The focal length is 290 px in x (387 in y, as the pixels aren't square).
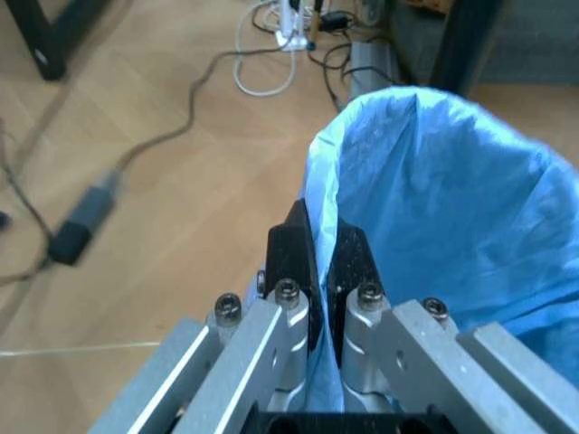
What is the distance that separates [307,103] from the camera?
808 millimetres

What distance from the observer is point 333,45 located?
99.6 cm

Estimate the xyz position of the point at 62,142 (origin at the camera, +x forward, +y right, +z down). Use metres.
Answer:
(0.695, -0.547, -0.134)

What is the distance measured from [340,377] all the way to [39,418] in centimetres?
49.4

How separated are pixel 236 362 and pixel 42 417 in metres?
0.49

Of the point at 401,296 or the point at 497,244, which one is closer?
the point at 497,244

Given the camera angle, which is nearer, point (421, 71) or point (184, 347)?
point (184, 347)

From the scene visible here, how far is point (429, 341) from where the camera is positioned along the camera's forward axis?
66 mm

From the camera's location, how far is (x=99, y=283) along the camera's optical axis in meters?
0.50

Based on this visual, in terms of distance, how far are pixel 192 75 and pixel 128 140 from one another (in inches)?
10.28

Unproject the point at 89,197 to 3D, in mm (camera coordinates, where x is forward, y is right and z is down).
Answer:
(565, -392, -28)

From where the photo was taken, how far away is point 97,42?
0.97 m

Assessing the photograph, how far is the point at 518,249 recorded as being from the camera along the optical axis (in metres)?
0.21

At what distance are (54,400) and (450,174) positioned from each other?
53.4 centimetres

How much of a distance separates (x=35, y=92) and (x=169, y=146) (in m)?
0.45

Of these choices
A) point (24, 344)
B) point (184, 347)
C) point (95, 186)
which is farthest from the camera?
point (95, 186)

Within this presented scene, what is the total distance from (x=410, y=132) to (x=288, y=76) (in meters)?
0.75

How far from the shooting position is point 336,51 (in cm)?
96.7

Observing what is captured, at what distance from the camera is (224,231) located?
57.0 cm

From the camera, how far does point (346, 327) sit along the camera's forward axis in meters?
0.09

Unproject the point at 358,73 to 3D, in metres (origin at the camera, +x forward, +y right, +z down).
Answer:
(0.801, 0.192, -0.295)

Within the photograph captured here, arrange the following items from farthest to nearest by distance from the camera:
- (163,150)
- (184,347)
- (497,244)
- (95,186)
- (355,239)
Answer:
1. (163,150)
2. (95,186)
3. (497,244)
4. (355,239)
5. (184,347)

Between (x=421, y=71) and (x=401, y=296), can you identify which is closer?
(x=401, y=296)
